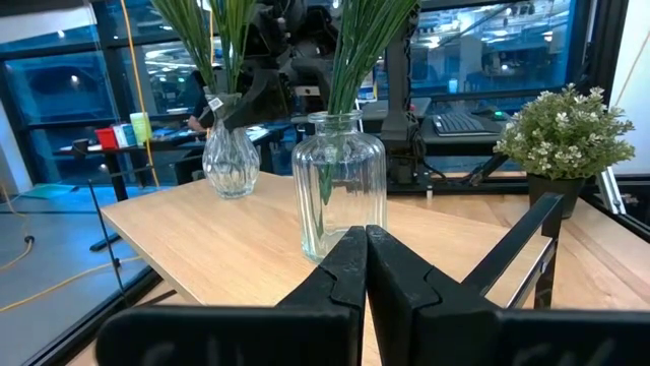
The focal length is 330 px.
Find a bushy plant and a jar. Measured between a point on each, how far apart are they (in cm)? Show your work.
Bushy plant: pixel (561, 140), depth ~ 51.4 cm
Jar: pixel (231, 157), depth ~ 36.0 cm
Difference in the image plane ~ 47.6 cm
Depth difference = 51.4 - 36.0 = 15.4 cm
Distance = sqrt(difference in the image plane**2 + depth difference**2) = sqrt(47.6**2 + 15.4**2) = 50.0 cm
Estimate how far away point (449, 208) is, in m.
0.669
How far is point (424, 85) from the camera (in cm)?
323.4
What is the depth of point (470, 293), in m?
0.062
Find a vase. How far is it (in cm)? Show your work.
Pixel: (339, 157)
Opposite edges: (297, 189), (385, 179)
Apparent span = sqrt((385 - 297)**2 + (189 - 179)**2) = 89 px
Physical span ~ 5.9 cm
Depth = focal length * physical span / apparent span = 330 * 5.9 / 89 = 21.9 cm
